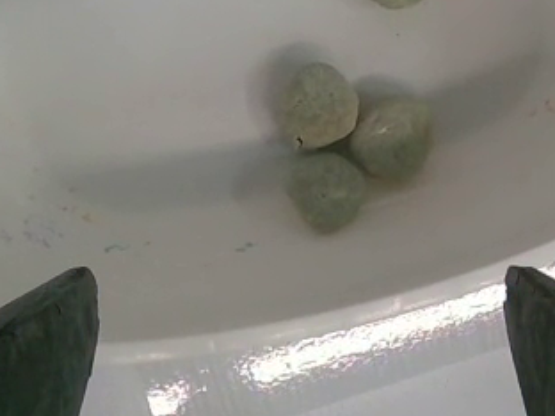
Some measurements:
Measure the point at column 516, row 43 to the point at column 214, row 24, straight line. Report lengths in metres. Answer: About 0.129 m
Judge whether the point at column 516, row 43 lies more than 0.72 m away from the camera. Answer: No
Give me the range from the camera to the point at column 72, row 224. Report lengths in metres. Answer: About 0.266 m
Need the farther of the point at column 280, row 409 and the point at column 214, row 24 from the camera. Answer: The point at column 280, row 409
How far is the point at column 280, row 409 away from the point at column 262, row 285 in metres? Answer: About 0.094 m
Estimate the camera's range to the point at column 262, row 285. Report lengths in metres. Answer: About 0.240 m
